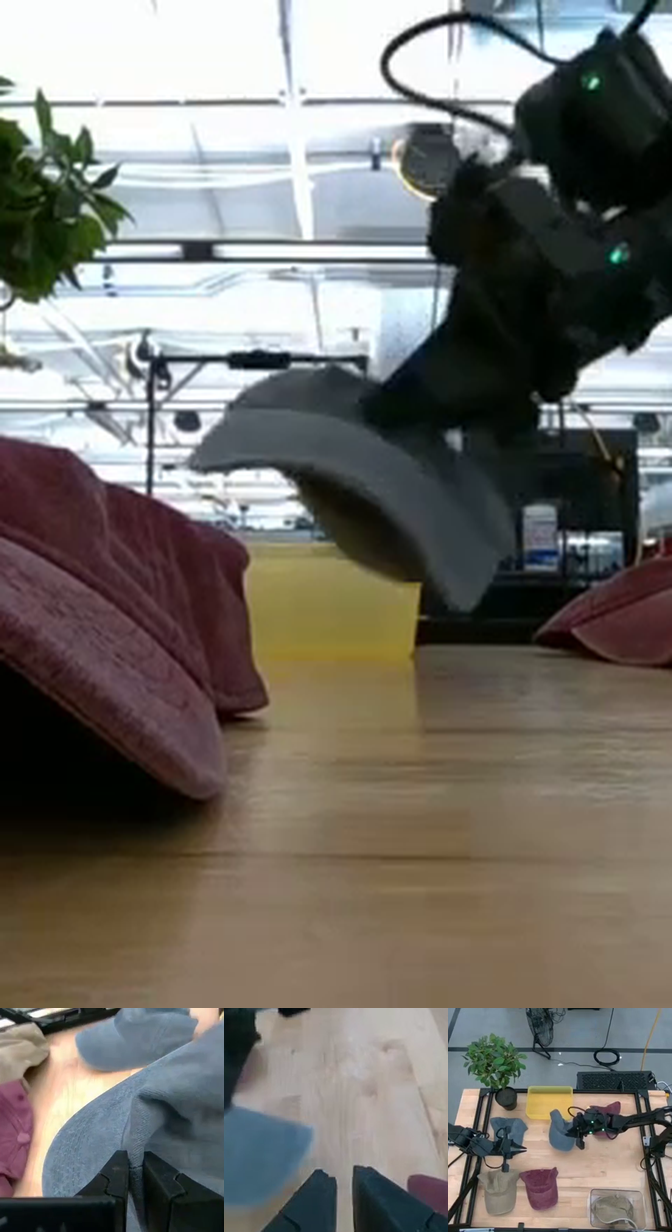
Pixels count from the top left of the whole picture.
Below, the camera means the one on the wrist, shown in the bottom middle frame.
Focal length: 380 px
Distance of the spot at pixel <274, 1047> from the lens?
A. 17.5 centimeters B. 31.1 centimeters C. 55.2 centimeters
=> C.
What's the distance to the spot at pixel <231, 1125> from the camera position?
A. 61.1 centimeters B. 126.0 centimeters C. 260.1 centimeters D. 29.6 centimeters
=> D.
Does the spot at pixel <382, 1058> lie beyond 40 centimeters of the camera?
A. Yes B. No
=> A.
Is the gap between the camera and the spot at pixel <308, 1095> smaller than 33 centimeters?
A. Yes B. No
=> B.
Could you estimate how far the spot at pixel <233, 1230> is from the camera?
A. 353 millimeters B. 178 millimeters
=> A.
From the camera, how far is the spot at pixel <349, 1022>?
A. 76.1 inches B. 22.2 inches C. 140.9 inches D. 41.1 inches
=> B.
